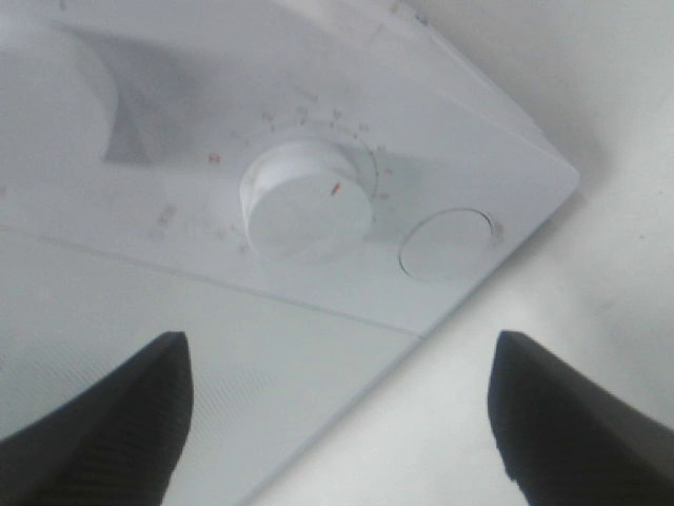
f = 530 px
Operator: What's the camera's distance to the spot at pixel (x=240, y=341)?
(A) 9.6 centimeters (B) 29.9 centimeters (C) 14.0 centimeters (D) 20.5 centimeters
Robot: (D) 20.5 centimeters
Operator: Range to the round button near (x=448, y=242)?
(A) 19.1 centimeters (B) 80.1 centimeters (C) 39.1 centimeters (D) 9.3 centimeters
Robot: (A) 19.1 centimeters
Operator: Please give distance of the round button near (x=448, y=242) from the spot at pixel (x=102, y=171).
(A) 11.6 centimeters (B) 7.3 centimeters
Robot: (A) 11.6 centimeters
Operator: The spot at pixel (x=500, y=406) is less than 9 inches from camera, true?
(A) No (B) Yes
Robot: (B) Yes
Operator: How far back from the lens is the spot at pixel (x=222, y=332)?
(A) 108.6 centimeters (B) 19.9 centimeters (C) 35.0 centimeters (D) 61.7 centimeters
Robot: (B) 19.9 centimeters
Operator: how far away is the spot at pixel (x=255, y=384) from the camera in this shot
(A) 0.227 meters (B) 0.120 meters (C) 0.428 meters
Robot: (A) 0.227 meters
